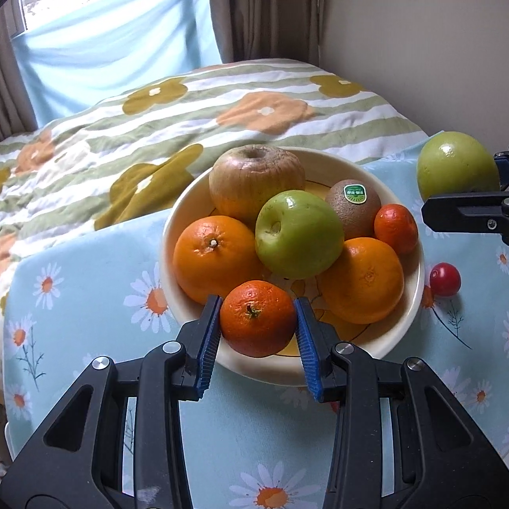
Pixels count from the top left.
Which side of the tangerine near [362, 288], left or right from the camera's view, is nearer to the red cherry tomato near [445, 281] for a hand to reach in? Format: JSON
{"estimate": "right"}
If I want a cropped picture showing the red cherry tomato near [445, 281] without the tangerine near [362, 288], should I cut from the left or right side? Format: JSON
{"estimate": "left"}
